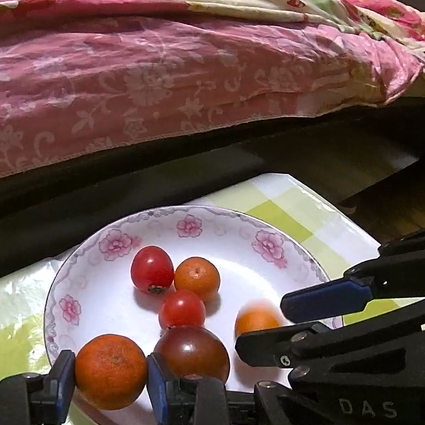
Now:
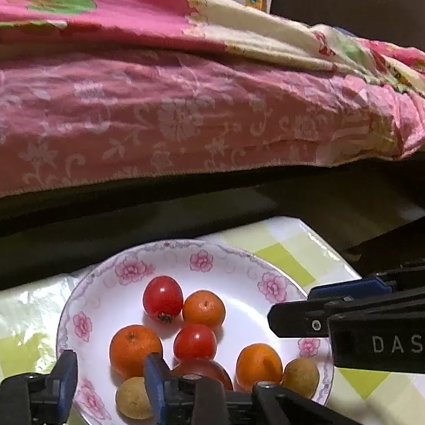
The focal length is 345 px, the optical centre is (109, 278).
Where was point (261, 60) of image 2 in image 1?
[228, 16]
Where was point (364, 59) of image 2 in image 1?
[336, 9]
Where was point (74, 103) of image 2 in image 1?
[35, 80]
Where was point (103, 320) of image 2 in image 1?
[91, 301]
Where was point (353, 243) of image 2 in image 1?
[347, 195]
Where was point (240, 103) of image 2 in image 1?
[210, 60]
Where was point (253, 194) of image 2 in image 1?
[237, 153]
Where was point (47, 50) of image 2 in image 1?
[2, 32]
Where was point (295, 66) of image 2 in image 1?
[264, 20]
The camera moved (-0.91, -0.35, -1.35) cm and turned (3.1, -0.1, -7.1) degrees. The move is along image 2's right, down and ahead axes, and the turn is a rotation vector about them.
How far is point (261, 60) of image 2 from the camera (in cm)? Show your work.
In image 1: (228, 16)
Lens distortion: too large to triangulate
Depth ≈ 28.9 cm
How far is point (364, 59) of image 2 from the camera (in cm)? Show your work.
In image 1: (336, 9)
Lens distortion: too large to triangulate
Depth ≈ 42.6 cm
